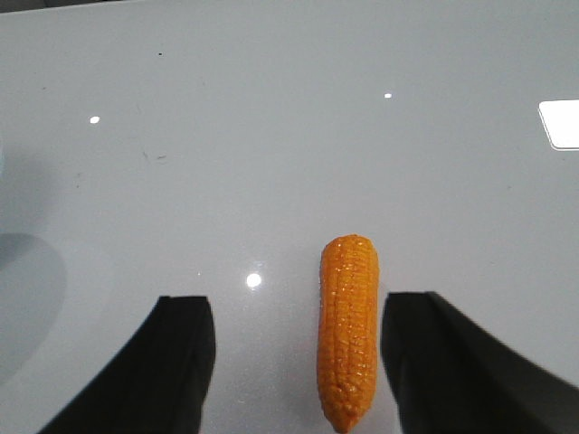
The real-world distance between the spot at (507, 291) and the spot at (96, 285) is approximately thirteen inches.
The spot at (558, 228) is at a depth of fifteen inches.
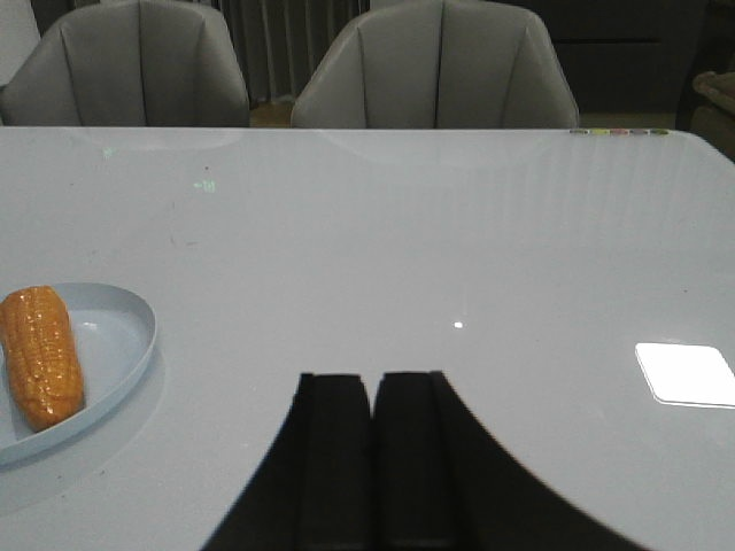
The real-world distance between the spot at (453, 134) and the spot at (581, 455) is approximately twenty-four inches.
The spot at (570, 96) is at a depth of thirty-six inches.
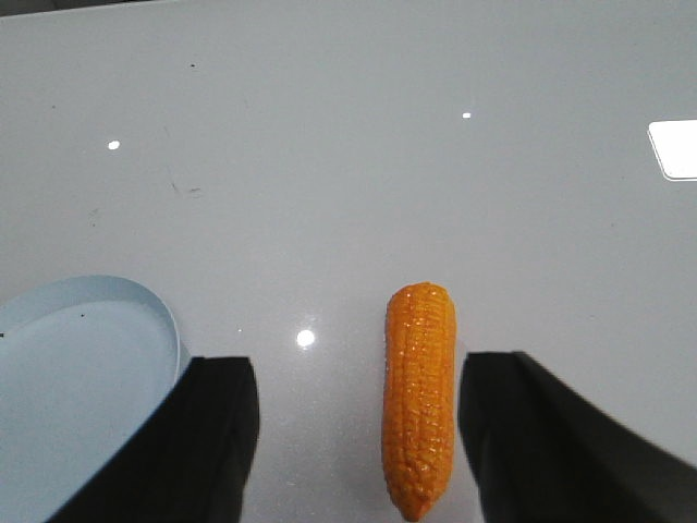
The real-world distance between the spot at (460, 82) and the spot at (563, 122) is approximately five inches.
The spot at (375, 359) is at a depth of fourteen inches.
